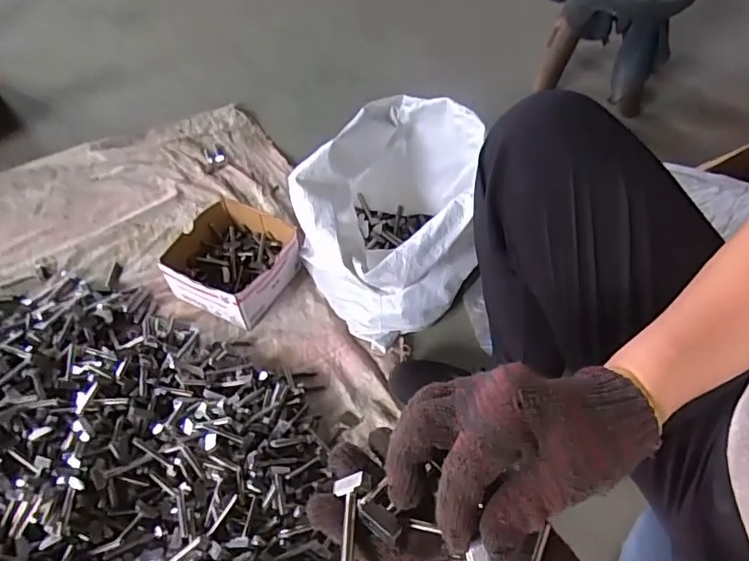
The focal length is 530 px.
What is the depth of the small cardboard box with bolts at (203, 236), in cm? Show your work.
Opposite edges: (180, 235), (286, 288)
Physical span: about 17.2 cm
Span in pixels = sqrt((286 - 180)^2 + (288 - 235)^2) = 119 px
Distance from the camera = focal length * physical span / span in pixels = 530 * 17.2 / 119 = 76.6 cm
